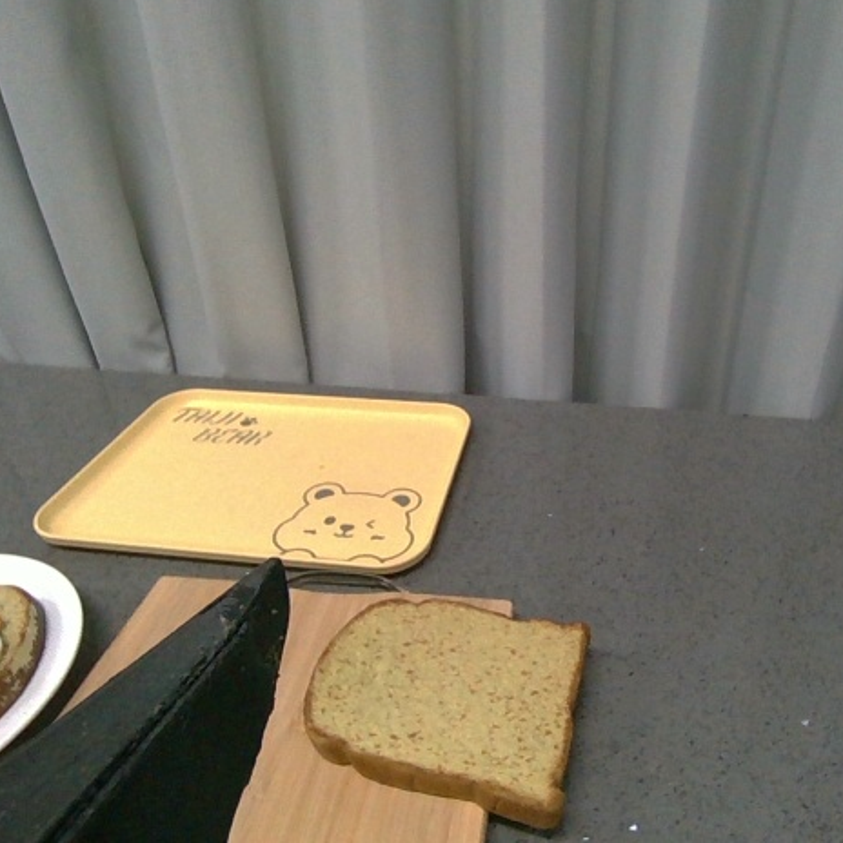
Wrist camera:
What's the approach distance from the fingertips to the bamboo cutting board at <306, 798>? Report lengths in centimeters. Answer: Around 13.5 cm.
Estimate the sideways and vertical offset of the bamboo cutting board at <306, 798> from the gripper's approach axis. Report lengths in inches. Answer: Left by 4.3 in and down by 10.6 in.
